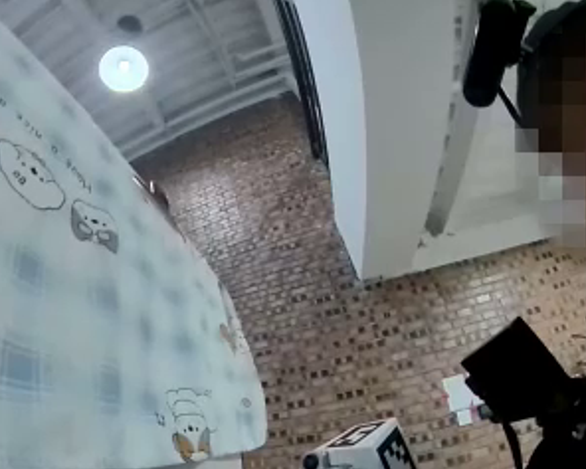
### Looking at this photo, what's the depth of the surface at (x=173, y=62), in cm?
364 cm

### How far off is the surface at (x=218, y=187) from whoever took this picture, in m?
3.32 m

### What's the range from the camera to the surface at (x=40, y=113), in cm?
23 cm

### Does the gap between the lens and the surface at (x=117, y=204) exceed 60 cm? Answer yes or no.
No

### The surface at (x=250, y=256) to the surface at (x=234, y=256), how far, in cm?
15 cm

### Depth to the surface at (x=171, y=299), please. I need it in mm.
361 mm

